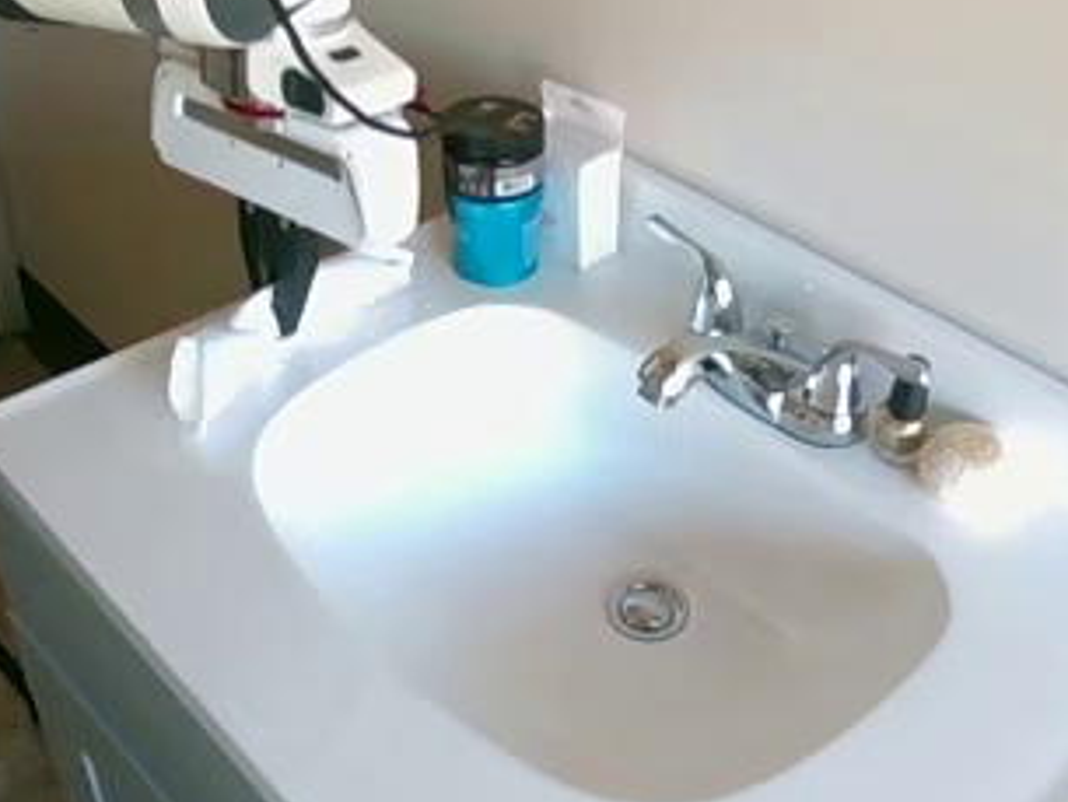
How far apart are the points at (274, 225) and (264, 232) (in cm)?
1.5
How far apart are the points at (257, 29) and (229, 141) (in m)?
0.165
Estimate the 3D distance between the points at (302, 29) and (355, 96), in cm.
5.1
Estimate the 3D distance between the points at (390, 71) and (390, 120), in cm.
2.8
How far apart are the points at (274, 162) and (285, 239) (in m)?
0.054
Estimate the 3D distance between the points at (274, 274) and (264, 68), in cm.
15.4
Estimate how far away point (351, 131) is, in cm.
76.6
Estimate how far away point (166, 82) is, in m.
0.856
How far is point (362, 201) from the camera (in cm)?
77.9
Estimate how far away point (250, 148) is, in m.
0.830
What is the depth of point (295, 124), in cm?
78.0
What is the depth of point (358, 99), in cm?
75.8
